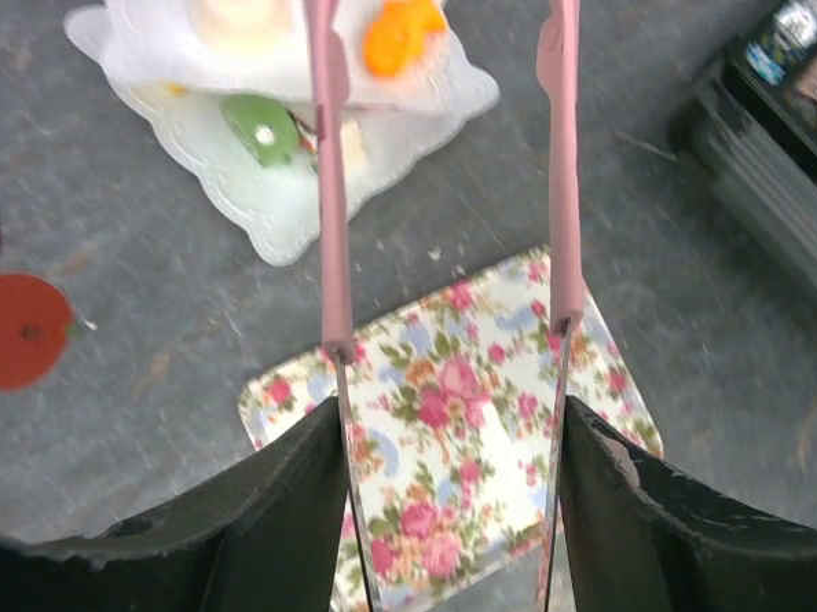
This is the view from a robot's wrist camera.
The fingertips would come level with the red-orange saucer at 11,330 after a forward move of 7.6 in.
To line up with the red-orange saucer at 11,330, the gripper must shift left.
